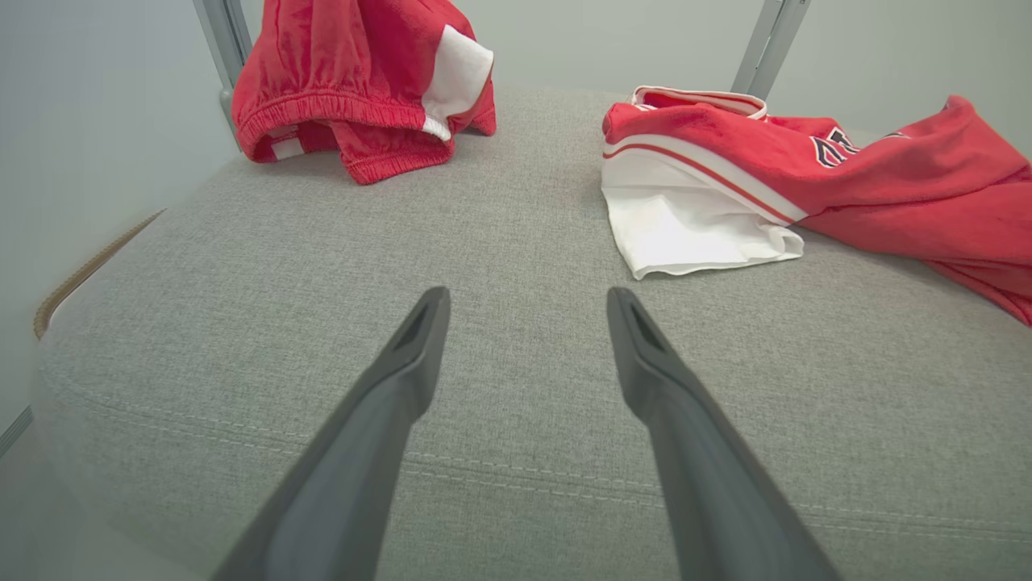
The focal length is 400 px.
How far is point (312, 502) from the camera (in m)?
0.056
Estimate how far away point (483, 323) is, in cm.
21.1
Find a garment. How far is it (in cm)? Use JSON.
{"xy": [364, 83], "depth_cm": 25.5}
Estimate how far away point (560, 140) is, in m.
0.348
